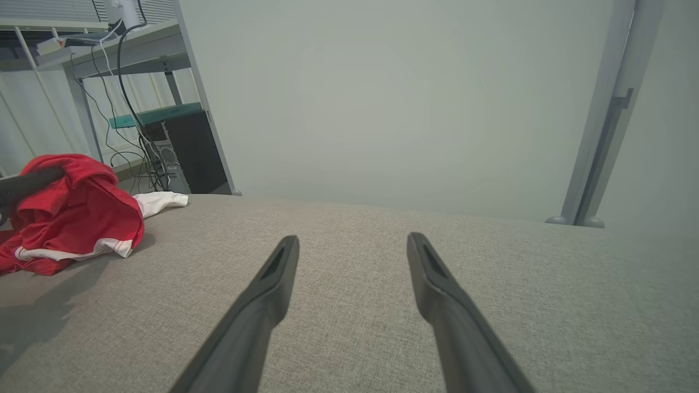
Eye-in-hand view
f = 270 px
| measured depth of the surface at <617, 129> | 48 centimeters. |
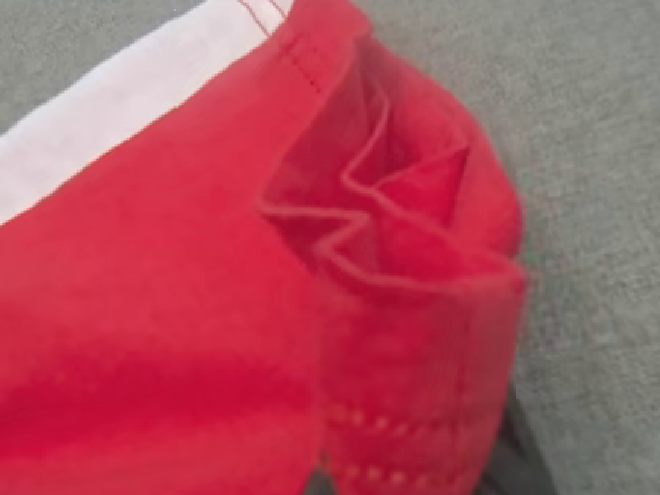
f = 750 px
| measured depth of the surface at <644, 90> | 12 centimeters. |
